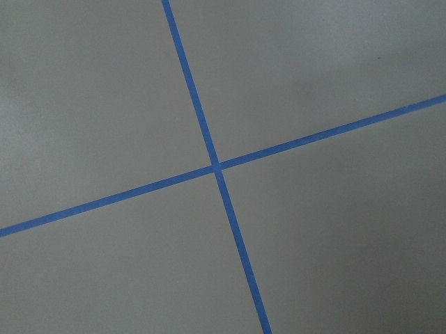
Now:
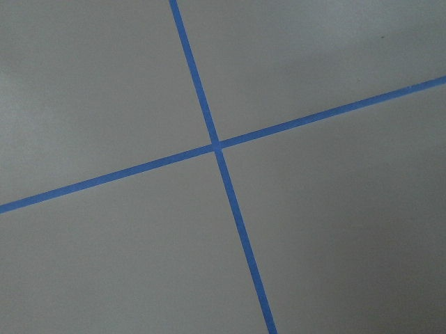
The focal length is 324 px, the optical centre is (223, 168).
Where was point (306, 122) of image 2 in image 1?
[304, 143]
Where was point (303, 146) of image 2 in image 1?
[301, 167]
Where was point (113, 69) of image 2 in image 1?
[114, 93]
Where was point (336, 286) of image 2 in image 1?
[336, 305]
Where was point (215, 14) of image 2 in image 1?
[214, 37]
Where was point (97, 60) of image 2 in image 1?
[98, 83]
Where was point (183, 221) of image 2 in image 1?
[184, 242]
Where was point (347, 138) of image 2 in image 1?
[345, 159]
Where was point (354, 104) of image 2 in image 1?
[351, 124]
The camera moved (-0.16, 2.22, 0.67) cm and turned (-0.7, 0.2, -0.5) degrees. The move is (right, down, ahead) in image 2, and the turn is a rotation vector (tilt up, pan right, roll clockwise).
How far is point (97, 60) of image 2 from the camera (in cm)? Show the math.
In image 1: (98, 83)
Lens distortion: small
Without the rotation = (98, 83) rotated by (0.7, -0.2, 0.5) degrees = (97, 78)
Disparity in y = 78 - 60 = 18 px
Pixels from centre = 78 - 168 = -90 px
Depth = (focal length * move down - pixels from centre * move ahead) / disparity = (324 * 2.22 - (-90) * 0.67) / 18 = (719.28 - (-60.3)) / 18 = 779.58 / 18 = 43.3 cm
